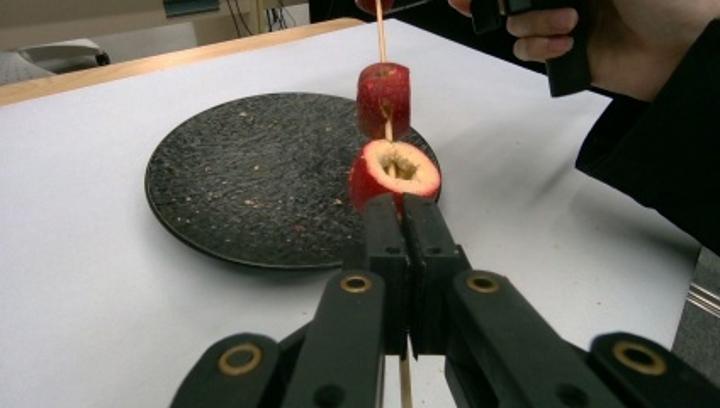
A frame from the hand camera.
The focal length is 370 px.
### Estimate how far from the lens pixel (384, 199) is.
9.9 cm

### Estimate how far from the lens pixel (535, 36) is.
23.2 cm

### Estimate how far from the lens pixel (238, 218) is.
23.6 cm

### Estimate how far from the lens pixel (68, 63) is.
152.9 cm

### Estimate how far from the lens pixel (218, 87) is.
39.1 cm

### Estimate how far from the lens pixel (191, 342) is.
18.7 cm

